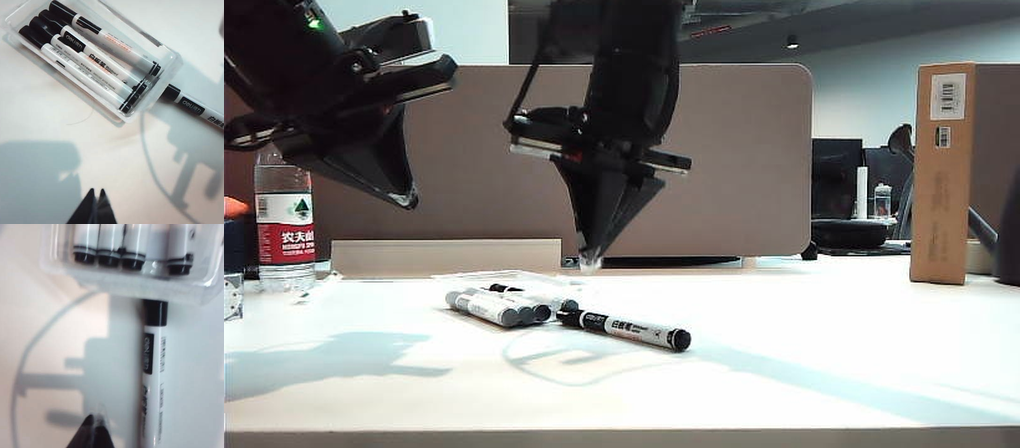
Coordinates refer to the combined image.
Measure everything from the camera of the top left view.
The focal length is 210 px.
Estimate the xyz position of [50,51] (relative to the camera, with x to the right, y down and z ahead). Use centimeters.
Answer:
(-6.2, -6.2, 21.7)

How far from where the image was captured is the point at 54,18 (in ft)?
0.75

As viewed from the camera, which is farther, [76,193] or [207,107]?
[207,107]

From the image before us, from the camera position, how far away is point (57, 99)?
8.96 inches

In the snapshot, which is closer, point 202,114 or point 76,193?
point 76,193

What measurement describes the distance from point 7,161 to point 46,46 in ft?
0.39

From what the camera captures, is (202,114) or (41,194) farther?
(202,114)

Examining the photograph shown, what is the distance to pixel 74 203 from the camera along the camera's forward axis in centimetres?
19.7

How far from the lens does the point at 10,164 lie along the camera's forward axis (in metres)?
0.20

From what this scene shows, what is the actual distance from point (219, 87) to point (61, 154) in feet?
0.68

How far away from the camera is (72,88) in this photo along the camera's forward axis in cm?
23.4

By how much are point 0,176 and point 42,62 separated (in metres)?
0.12

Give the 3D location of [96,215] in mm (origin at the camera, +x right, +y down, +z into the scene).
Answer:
(-6, 41, 85)

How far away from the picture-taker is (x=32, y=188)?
0.20 meters

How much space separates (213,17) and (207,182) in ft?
0.75

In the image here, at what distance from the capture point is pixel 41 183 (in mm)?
199

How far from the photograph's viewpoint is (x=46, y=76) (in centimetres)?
23.5

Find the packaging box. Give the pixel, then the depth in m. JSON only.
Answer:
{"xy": [169, 54], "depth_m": 0.261}
